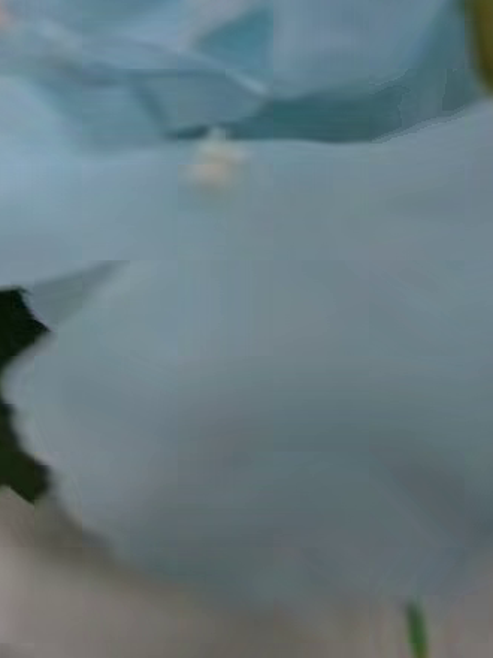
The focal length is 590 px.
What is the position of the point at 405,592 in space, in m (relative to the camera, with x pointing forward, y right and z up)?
(0.131, 0.036, -0.060)

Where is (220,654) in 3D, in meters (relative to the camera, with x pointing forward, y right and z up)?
(0.123, -0.006, -0.070)

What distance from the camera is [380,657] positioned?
0.421 feet

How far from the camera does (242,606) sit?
12.5cm

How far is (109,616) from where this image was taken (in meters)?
0.12

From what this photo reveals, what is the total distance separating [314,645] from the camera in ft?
0.41

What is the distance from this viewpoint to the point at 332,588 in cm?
12.8

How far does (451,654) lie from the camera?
0.13 m

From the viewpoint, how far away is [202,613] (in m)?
0.12

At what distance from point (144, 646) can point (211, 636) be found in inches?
0.57

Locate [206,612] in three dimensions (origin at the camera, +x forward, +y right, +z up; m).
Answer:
(0.124, -0.009, -0.061)

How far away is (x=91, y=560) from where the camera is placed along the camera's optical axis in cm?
12.1

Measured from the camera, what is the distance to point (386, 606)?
0.13 meters
